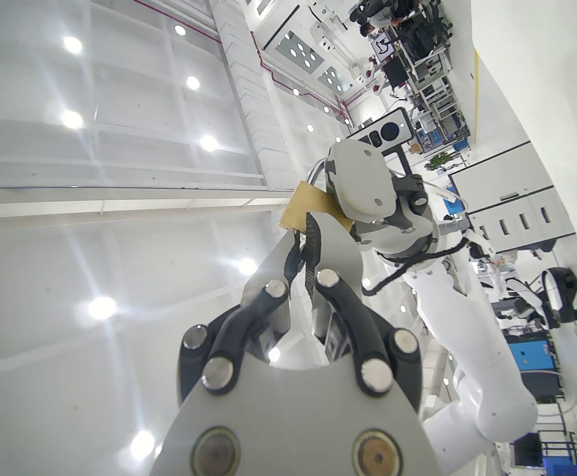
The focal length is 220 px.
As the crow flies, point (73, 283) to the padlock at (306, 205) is 4.08 metres.
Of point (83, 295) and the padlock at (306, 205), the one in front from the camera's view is the padlock at (306, 205).
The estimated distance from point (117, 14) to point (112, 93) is 2.06 metres.
